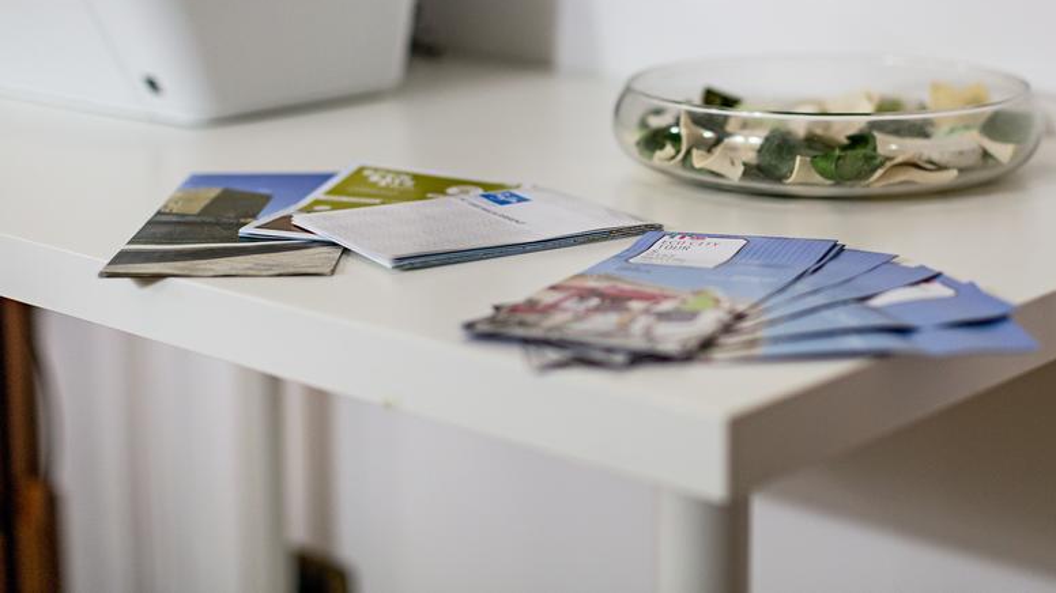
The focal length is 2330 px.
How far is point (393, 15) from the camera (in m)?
1.878
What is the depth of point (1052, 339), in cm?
130.2
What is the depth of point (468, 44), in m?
2.107
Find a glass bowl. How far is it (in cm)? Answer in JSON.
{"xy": [828, 125], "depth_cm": 148.8}
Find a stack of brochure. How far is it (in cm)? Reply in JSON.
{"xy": [753, 303], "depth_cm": 125.8}
